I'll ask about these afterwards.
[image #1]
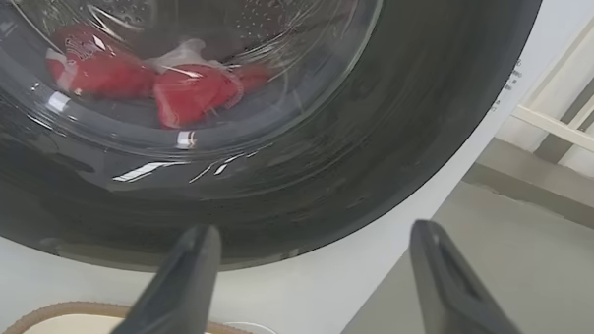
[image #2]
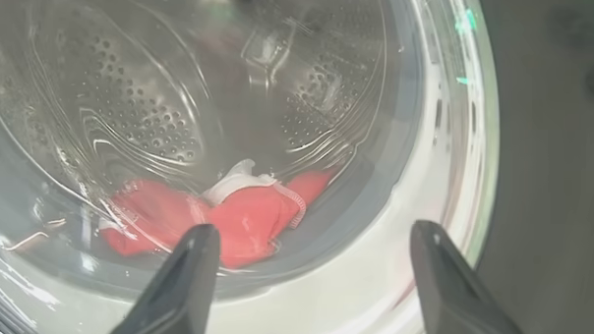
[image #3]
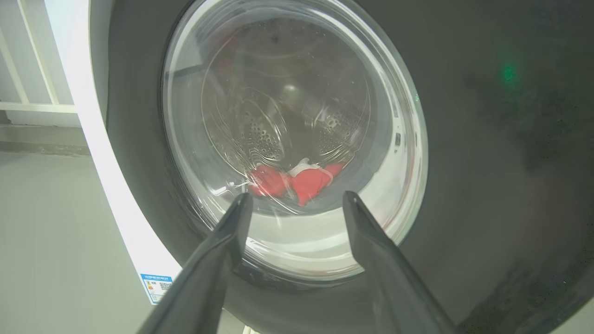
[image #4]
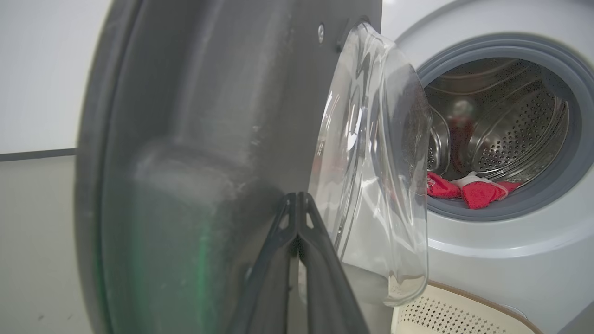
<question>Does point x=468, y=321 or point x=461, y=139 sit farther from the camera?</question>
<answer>Point x=461, y=139.</answer>
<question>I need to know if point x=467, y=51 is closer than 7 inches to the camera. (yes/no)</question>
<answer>No.</answer>
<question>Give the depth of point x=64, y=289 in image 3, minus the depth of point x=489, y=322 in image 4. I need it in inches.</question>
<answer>3.4 inches.</answer>
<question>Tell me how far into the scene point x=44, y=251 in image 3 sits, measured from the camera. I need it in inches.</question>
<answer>Around 26.1 inches.</answer>
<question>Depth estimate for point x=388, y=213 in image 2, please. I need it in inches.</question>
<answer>Around 13.1 inches.</answer>
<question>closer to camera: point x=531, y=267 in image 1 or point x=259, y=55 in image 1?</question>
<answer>Point x=259, y=55 in image 1.</answer>
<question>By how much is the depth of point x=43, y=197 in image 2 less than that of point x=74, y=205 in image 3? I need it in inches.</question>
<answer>18.7 inches.</answer>
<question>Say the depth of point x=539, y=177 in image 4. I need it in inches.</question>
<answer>Around 16.2 inches.</answer>
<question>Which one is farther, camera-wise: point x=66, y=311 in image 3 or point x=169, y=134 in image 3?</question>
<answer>Point x=66, y=311 in image 3.</answer>
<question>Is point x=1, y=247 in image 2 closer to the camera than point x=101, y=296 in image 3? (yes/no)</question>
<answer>Yes.</answer>
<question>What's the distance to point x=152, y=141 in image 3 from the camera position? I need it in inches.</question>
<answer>Around 13.3 inches.</answer>
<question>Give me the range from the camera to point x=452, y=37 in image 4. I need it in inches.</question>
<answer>Around 14.3 inches.</answer>
